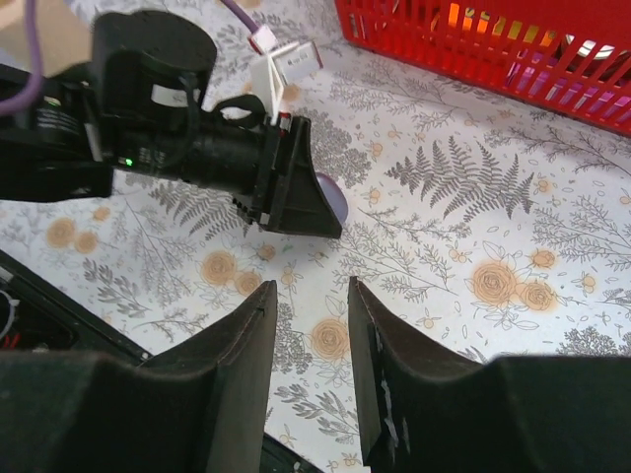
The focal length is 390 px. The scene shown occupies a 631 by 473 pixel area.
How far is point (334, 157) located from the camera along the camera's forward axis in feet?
1.49

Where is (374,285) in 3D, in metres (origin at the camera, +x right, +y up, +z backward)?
(0.060, -0.046, -0.401)

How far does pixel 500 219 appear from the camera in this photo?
1.328 ft

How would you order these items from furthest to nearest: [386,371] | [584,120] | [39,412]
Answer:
[584,120] > [386,371] > [39,412]

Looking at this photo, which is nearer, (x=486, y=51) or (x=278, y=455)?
(x=278, y=455)

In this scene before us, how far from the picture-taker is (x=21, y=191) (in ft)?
0.82

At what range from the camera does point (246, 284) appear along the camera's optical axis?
1.380 ft

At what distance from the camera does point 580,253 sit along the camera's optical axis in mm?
382

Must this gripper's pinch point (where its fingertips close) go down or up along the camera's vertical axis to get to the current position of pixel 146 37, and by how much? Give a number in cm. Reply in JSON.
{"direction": "up", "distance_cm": 14.1}

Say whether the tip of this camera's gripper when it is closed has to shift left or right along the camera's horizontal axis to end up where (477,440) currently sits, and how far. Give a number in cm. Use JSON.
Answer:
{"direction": "right", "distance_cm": 1.8}

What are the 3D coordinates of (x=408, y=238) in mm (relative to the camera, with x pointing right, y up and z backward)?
(98, 2, -412)

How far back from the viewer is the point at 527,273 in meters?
0.38

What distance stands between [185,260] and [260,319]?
1.186ft

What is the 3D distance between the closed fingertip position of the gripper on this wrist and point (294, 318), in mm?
261

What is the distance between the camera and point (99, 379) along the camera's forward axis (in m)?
0.04

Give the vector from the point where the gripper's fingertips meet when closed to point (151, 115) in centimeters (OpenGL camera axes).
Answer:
(-11.0, 10.4, -11.1)

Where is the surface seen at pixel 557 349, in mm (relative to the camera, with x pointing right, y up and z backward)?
(226, -101, -358)

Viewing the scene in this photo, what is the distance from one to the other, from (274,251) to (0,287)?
1.090ft

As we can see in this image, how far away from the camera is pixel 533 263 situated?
0.39m

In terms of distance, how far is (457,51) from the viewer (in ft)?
1.38

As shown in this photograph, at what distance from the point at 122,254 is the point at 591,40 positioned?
516 millimetres

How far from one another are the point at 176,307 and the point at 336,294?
0.18m

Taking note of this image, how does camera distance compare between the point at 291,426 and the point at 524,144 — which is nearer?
the point at 291,426

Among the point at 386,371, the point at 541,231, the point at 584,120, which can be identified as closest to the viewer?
the point at 386,371

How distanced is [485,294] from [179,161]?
0.31 meters

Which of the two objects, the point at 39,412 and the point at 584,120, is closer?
the point at 39,412

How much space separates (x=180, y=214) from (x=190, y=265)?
0.07 meters
